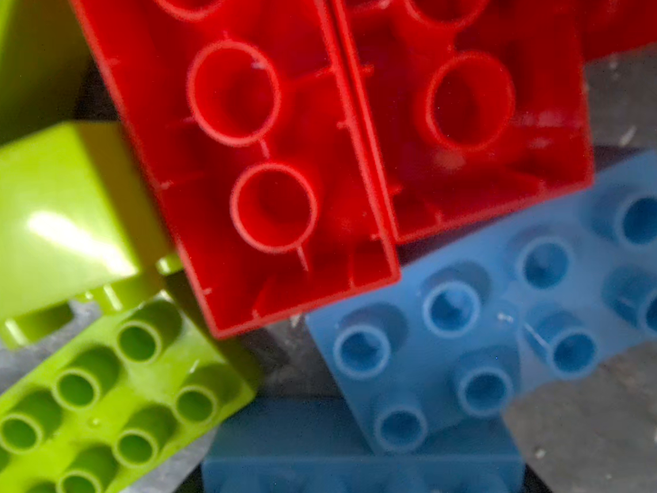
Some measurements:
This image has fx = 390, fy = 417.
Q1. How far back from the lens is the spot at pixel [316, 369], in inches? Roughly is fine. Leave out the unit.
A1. 4

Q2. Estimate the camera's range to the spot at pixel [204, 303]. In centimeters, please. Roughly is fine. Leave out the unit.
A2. 6

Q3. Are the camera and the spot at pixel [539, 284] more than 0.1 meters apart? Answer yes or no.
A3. no

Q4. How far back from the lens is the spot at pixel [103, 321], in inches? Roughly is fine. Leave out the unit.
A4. 3

